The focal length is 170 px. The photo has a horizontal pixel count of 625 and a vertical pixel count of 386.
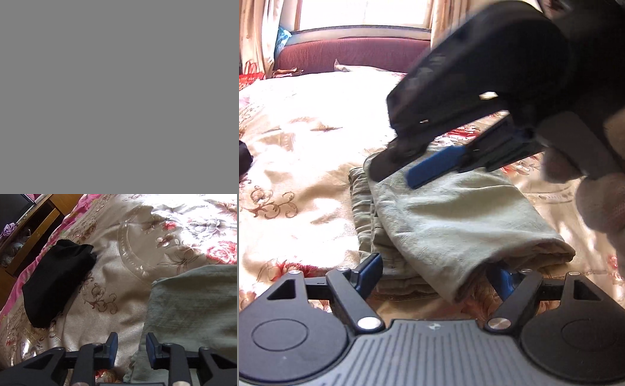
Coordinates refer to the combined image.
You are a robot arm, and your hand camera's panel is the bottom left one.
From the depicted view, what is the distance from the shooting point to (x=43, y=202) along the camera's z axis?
1.120 meters

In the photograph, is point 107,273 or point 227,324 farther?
point 107,273

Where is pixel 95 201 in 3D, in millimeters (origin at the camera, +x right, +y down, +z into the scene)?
(-117, -440, 768)

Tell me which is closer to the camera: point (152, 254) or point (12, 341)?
point (152, 254)

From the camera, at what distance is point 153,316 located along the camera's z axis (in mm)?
181

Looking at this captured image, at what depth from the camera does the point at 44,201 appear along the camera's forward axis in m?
1.127

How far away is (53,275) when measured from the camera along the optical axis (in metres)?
0.419

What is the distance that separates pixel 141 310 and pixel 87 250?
0.722ft

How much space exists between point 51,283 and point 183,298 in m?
0.329

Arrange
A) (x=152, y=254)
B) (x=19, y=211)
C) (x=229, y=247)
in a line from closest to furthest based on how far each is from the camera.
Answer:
(x=229, y=247) < (x=152, y=254) < (x=19, y=211)

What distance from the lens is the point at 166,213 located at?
374 mm

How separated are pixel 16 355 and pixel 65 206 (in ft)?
4.104

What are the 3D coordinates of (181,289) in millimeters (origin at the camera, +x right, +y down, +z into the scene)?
(67, -1, 173)

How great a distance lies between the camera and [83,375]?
6.2cm

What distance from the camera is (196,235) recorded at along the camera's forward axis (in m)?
0.288

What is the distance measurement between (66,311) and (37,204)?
4.450 ft

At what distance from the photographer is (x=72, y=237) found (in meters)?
0.640

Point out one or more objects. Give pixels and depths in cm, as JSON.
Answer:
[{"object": "wooden cabinet", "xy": [25, 238], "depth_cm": 114.7}, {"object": "black folded garment", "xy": [57, 282], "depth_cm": 39.7}, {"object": "pants", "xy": [220, 307], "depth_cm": 14.3}]
